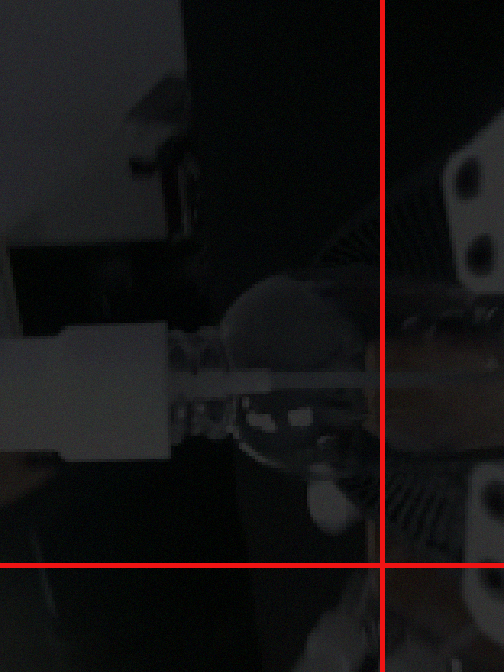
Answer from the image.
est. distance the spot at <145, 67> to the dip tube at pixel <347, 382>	1.14 m.
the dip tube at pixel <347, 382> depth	0.09 m.
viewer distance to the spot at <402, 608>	0.23 m.
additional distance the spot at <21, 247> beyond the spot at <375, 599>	1.30 m.
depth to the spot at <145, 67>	1.03 m.
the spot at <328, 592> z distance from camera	0.38 m.
